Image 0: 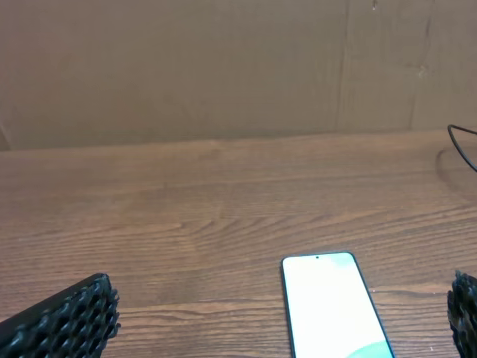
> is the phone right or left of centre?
Right.
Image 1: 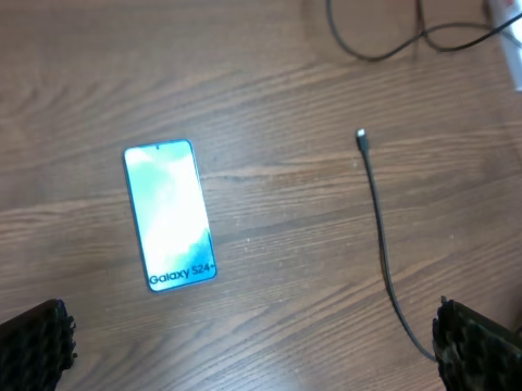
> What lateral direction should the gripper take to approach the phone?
Left.
